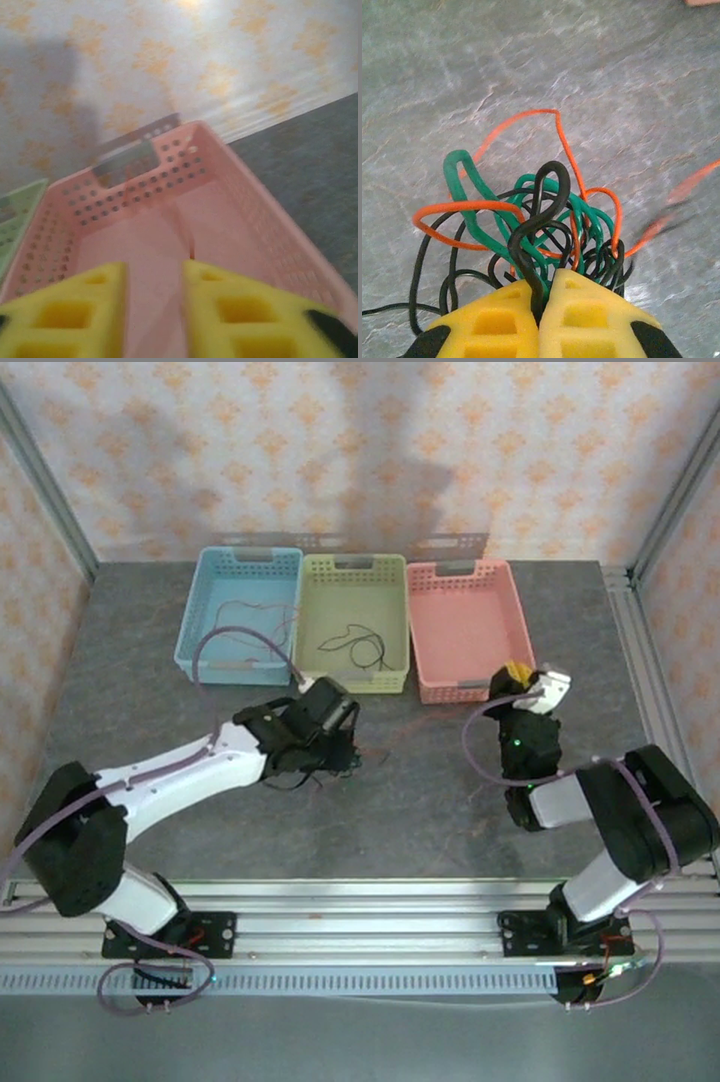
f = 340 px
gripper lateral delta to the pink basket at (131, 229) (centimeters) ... left: 2.5
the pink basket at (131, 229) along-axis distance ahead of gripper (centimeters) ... 25.1
